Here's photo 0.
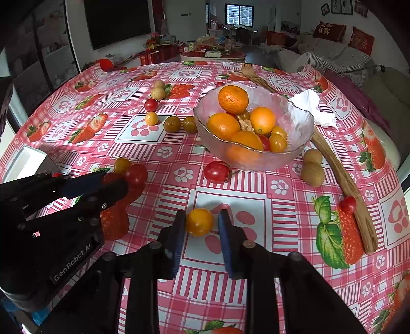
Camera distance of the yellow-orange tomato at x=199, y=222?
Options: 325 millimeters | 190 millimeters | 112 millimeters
112 millimeters
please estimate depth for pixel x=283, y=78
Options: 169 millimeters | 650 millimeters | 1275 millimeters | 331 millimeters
331 millimeters
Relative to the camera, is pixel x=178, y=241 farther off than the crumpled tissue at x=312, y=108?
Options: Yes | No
No
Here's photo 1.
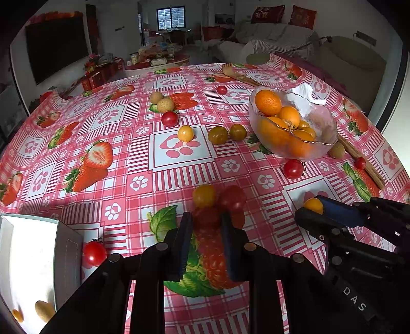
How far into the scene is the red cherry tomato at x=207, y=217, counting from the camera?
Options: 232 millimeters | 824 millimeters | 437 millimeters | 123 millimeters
123 millimeters
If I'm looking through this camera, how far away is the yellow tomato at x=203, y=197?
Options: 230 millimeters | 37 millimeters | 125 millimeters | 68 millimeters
125 millimeters
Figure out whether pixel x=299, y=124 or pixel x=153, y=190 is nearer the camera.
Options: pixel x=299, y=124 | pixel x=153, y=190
pixel x=153, y=190
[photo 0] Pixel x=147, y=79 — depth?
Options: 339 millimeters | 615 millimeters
339 millimeters
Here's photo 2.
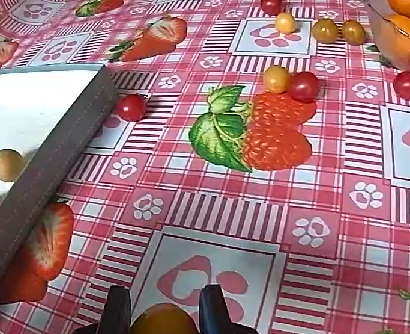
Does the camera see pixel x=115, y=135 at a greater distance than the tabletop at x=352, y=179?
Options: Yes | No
Yes
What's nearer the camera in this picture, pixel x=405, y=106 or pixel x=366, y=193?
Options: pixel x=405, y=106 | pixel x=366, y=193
pixel x=366, y=193
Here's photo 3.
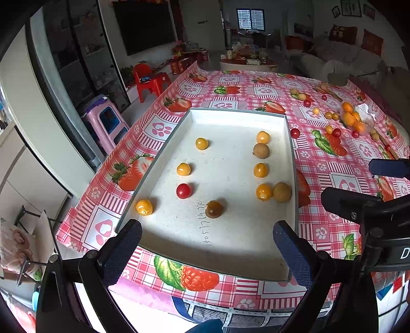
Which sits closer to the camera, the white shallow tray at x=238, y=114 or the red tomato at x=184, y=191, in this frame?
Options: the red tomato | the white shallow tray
the red tomato
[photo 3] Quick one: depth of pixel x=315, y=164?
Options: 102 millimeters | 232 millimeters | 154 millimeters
232 millimeters
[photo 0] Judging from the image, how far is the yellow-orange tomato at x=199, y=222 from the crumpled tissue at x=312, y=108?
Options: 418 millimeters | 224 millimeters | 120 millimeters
224 millimeters
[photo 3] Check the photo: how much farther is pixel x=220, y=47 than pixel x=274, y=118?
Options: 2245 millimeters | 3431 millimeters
3431 millimeters
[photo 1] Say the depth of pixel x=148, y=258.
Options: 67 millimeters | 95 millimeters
67 millimeters
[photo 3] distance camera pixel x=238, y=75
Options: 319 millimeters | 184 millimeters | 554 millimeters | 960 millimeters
554 millimeters
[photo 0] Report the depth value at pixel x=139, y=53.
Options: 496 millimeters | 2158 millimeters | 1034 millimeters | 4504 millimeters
2158 millimeters
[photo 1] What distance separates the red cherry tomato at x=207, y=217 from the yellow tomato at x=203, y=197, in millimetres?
17 millimeters
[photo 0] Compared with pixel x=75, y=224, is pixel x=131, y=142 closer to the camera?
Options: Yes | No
No
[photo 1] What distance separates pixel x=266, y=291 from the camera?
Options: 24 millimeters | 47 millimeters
47 millimeters
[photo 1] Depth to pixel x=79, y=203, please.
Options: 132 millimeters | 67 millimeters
132 millimeters
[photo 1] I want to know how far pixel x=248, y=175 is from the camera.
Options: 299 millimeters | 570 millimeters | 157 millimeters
157 millimeters
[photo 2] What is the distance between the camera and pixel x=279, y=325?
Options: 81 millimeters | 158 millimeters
158 millimeters
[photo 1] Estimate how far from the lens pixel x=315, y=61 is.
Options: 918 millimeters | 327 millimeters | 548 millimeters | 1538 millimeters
918 millimeters
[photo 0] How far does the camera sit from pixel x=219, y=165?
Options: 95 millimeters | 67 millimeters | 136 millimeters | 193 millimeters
136 millimeters
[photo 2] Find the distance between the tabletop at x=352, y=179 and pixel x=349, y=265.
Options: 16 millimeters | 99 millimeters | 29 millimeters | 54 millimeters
54 millimeters
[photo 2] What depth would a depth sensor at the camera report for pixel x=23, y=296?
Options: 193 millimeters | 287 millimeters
193 millimeters
